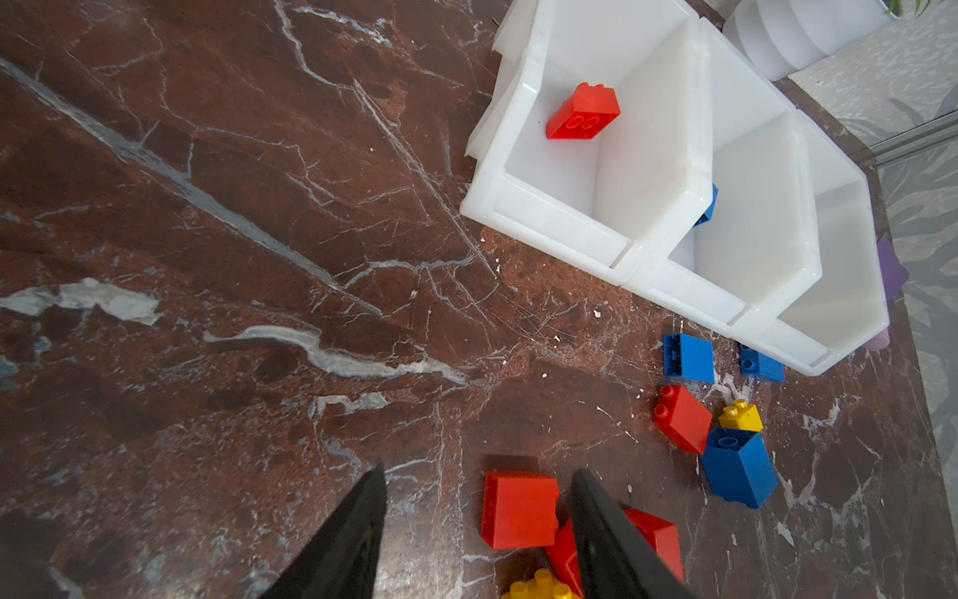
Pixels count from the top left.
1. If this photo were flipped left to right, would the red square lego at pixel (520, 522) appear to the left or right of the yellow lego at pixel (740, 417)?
right
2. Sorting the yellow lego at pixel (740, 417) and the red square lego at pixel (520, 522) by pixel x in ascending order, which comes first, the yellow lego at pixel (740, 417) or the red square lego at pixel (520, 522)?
the red square lego
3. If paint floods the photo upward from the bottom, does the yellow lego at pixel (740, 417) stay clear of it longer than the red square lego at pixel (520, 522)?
yes
